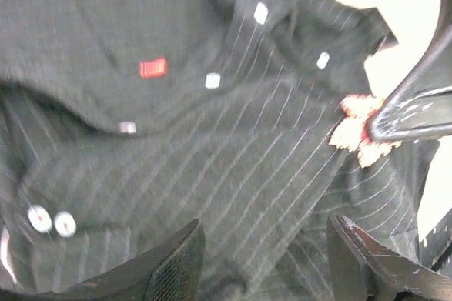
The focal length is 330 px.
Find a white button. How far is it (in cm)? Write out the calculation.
Pixel: (38, 215)
Opposite edges: (31, 206), (48, 232)
Span in pixels = sqrt((48 - 31)^2 + (232 - 206)^2) = 31 px
Actual span ≈ 2.1 cm
Depth = focal length * actual span / span in pixels = 330 * 2.1 / 31 = 22.4 cm
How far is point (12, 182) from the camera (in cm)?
22.4
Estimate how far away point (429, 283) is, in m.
0.076
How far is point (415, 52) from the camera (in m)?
0.526
